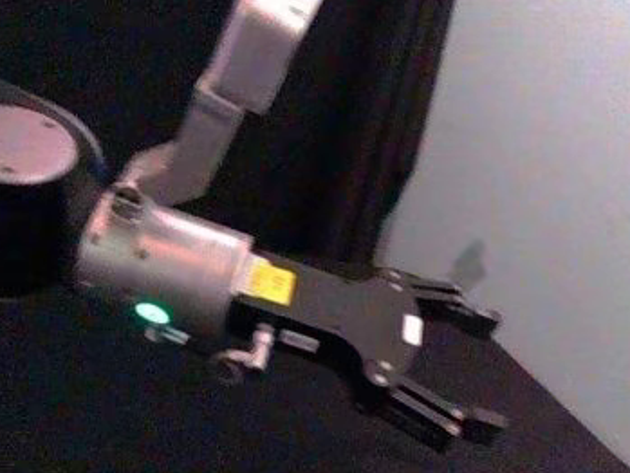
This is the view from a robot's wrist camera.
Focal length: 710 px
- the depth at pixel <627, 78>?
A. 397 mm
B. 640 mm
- B
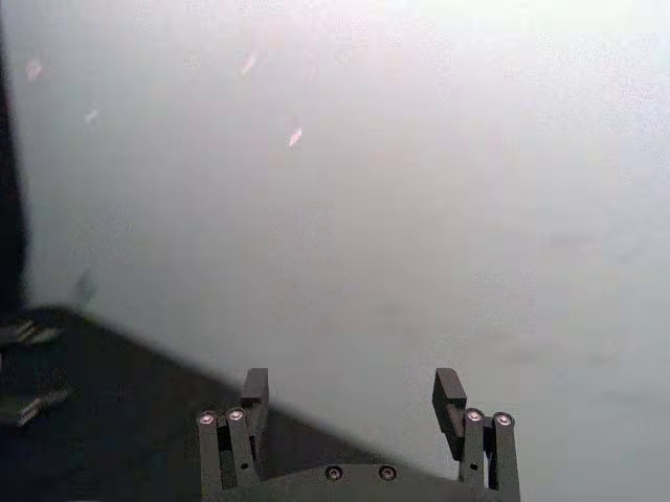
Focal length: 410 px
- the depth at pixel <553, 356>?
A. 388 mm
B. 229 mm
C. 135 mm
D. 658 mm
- A
